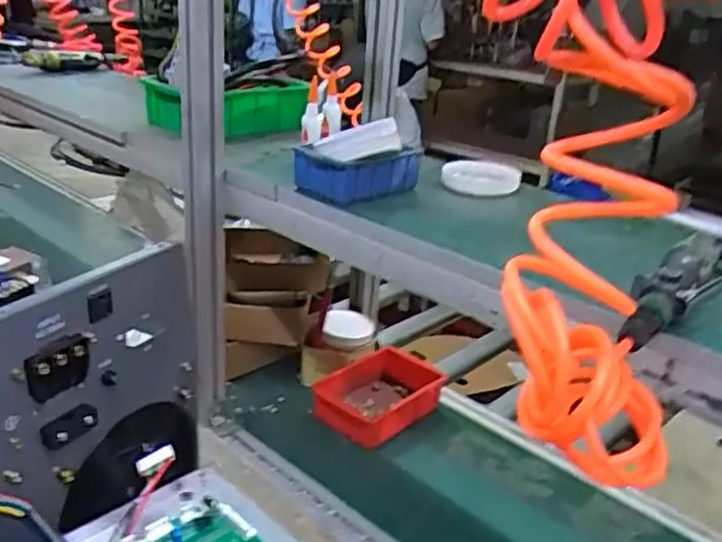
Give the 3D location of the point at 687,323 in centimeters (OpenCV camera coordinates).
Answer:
(27.6, 4.5, 60.1)

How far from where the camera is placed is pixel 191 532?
51.5 centimetres

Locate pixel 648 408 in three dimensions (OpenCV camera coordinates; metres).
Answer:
(0.204, 0.098, 0.504)

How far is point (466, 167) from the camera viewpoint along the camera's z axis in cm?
94.2

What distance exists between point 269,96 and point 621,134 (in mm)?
705

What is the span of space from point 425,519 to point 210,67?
2.071 ft

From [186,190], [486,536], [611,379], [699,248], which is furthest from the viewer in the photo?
[186,190]

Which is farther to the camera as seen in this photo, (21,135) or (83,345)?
(21,135)

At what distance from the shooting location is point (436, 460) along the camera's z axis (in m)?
1.02

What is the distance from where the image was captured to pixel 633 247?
779 mm

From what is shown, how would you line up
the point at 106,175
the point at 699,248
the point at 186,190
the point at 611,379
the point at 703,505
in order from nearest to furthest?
the point at 611,379 < the point at 699,248 < the point at 703,505 < the point at 186,190 < the point at 106,175

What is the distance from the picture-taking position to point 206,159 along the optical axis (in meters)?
1.03

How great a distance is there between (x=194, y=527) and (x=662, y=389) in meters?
0.39

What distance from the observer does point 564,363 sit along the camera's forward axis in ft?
1.46

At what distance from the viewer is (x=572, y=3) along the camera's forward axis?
1.383ft

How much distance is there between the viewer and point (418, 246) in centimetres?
70.8

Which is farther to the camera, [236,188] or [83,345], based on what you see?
[236,188]

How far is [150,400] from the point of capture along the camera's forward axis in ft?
2.44

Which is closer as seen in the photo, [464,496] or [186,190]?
[464,496]

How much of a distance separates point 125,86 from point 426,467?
812mm

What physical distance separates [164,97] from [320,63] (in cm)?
31.2

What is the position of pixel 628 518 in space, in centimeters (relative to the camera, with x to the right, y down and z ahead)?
(35.1, 32.6, 92.9)

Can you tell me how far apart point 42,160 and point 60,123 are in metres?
0.93
